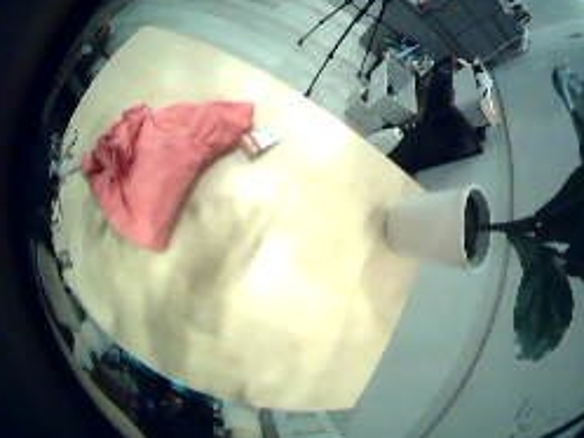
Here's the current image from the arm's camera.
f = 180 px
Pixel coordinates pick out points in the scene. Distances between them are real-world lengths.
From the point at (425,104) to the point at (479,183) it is 67.2 cm.
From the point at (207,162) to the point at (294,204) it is 18.8 cm.
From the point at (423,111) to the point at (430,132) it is 15.6 cm.
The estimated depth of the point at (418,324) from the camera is 68.3 cm.
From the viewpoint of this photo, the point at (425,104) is 81.4 cm away.
